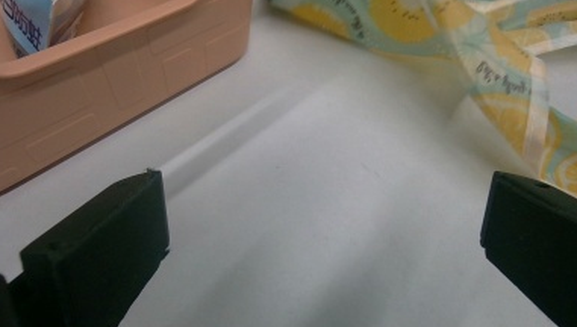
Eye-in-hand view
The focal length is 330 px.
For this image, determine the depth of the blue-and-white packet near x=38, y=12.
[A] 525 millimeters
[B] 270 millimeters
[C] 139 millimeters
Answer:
[C]
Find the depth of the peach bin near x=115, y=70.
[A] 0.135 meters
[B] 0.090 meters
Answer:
[A]
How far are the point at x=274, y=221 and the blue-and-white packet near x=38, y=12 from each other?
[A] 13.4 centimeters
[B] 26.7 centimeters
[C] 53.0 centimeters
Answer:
[A]
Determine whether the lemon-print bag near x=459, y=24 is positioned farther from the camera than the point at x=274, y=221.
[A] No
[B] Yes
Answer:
[B]
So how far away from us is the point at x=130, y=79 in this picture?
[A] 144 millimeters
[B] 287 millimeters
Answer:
[A]
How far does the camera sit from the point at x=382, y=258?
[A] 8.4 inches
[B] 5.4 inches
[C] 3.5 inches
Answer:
[B]
